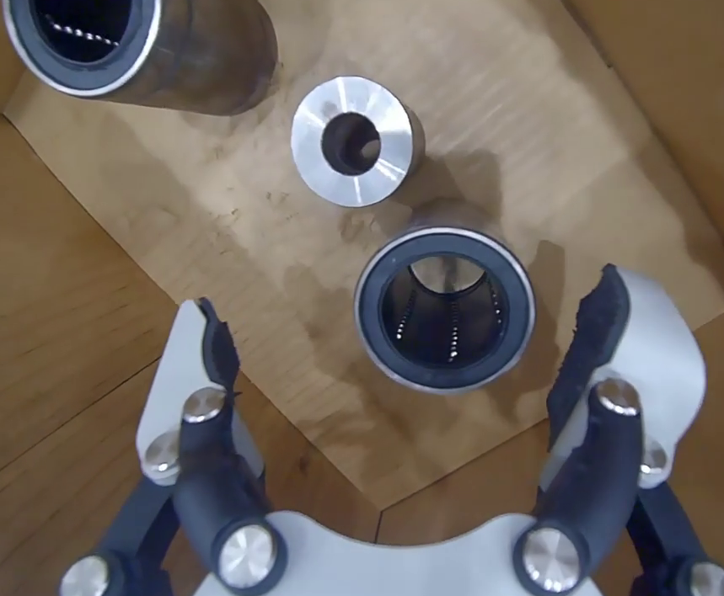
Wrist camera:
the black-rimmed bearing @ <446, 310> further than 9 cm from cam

yes

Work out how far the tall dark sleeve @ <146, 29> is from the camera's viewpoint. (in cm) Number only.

10.1

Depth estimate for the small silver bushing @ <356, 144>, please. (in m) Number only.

0.142

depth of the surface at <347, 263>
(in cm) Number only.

18.4

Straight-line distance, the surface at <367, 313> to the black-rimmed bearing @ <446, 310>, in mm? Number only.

55

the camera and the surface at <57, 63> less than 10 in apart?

yes

